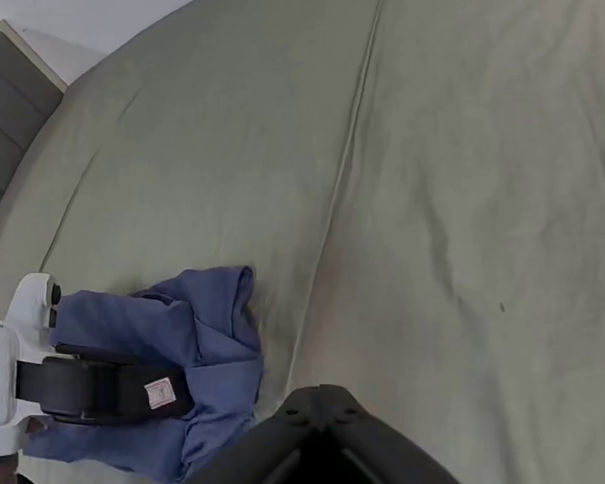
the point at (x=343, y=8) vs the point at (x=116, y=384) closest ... the point at (x=116, y=384)
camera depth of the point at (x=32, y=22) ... 89.1 centimeters
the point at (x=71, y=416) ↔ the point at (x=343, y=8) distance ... 58.8 centimeters
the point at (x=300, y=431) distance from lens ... 8.3 centimeters
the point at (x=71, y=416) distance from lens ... 18.7 centimeters
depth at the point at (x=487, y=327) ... 20.7 centimeters
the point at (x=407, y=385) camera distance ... 21.2 centimeters
